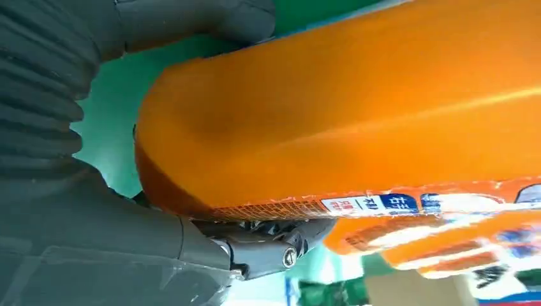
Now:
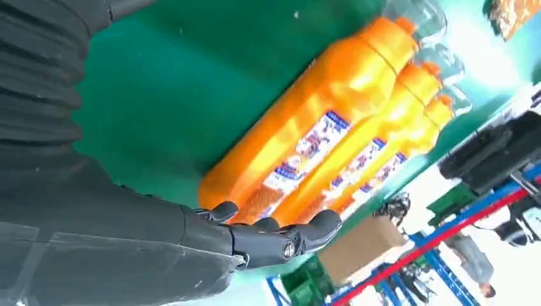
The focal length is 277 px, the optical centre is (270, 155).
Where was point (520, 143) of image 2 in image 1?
out of view
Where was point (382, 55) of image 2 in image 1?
out of view
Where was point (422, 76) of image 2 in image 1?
out of view
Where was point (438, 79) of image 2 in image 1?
out of view
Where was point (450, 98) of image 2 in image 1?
out of view
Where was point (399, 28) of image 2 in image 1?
out of view
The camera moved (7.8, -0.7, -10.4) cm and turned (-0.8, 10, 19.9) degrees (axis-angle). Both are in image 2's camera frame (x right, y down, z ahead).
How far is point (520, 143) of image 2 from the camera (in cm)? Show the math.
Match in image 1: out of view, so can't triangulate
Depth ~ 74.9 cm
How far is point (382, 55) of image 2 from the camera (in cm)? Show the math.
Match in image 1: out of view, so can't triangulate
Depth ~ 23.5 cm
